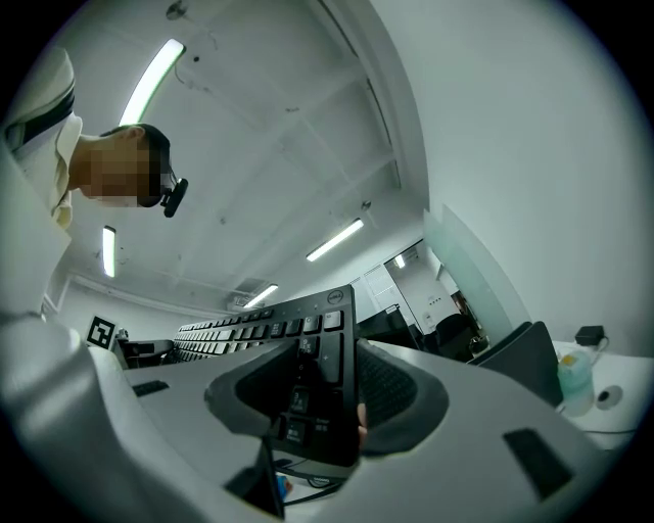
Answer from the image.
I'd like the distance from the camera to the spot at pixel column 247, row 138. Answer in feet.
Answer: About 4.9 feet
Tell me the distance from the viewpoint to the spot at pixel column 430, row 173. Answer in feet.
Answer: About 5.3 feet
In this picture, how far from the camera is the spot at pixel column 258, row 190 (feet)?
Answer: About 7.1 feet
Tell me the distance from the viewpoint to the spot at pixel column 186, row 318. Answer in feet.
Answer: About 9.6 feet
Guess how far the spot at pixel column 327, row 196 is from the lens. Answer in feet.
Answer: About 8.9 feet
